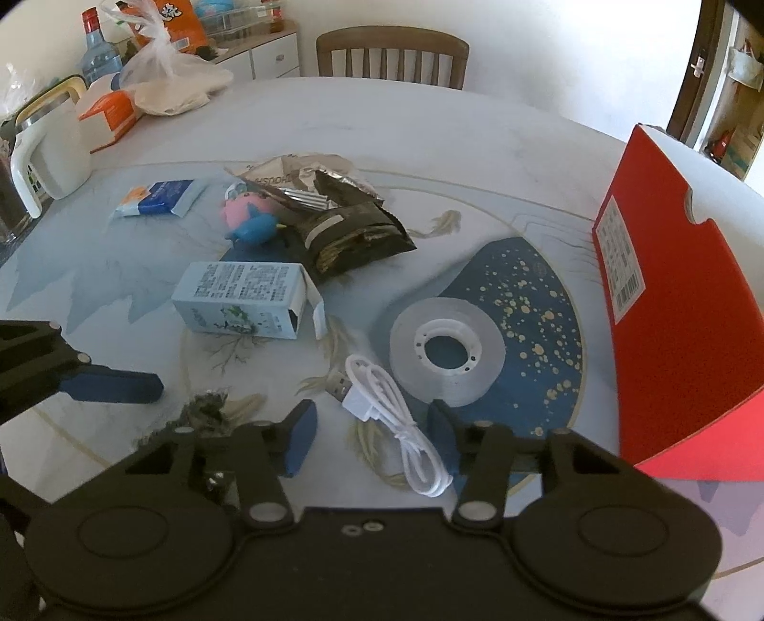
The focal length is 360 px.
(1) what is distance of the red box at x=677, y=231 to the camera
Solution: 12.5 cm
(2) what is distance of the tape roll at x=425, y=320 to the camera
Solution: 17.7 cm
(3) what is distance of the white cardboard box at x=221, y=298 to the camera
Solution: 15.6 cm
(4) How wide is the white cardboard box at x=221, y=298, so I know how far to open the claw?
Solution: 3.7 cm
